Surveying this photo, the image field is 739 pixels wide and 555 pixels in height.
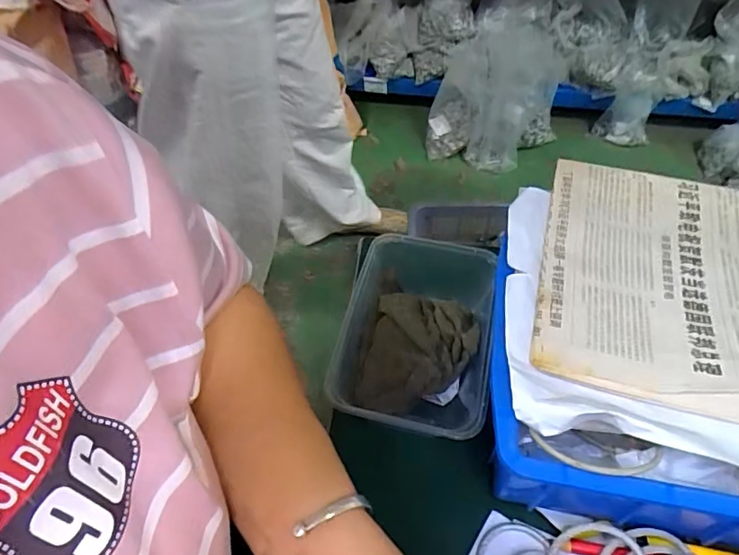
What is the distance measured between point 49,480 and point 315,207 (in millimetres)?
1217

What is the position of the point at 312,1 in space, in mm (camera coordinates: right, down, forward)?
(-116, -565, 1034)

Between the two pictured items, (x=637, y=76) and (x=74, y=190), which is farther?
(x=637, y=76)

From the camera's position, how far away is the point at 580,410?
0.951 ft

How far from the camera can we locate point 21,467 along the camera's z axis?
0.510 feet

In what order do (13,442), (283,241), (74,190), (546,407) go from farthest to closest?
1. (283,241)
2. (546,407)
3. (74,190)
4. (13,442)

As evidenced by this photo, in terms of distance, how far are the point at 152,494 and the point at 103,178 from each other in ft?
0.413

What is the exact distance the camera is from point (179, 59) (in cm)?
77.1

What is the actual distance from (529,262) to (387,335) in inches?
4.60

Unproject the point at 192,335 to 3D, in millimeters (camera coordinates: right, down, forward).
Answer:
(-80, 26, 227)

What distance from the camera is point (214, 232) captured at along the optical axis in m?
0.305

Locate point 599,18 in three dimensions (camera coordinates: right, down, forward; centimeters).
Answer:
(70.3, -79.2, 154.6)

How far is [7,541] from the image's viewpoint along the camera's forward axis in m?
0.154

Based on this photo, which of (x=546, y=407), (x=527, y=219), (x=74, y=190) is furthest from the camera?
(x=527, y=219)

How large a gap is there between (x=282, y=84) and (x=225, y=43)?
0.299 m

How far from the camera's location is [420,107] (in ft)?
6.351

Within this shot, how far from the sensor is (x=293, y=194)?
1.318 meters

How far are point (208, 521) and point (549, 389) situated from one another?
20.3 cm

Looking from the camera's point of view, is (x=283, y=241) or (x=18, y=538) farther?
(x=283, y=241)

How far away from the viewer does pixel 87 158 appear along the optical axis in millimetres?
188

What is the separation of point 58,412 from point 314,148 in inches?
42.95

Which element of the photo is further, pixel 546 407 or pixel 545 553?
pixel 545 553

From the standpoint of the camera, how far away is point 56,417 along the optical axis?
0.171 m
